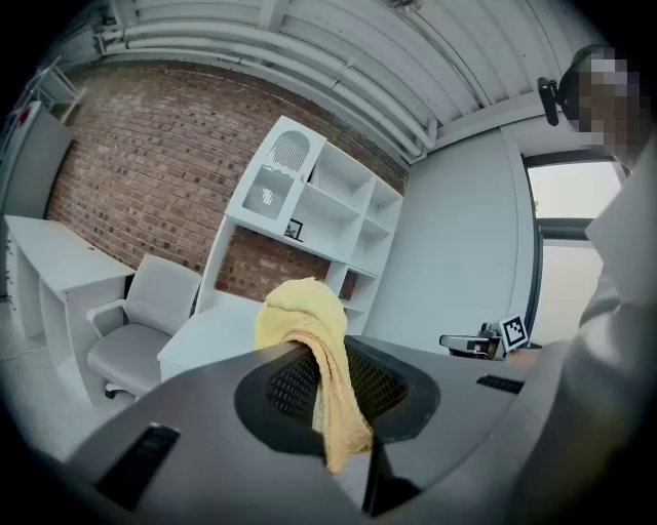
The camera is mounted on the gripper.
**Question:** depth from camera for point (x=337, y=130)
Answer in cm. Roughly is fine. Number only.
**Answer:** 116

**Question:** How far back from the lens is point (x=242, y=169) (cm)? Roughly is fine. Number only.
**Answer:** 89

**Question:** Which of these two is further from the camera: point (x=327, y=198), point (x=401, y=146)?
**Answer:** point (x=401, y=146)

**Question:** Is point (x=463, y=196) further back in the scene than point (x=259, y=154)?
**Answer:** Yes.

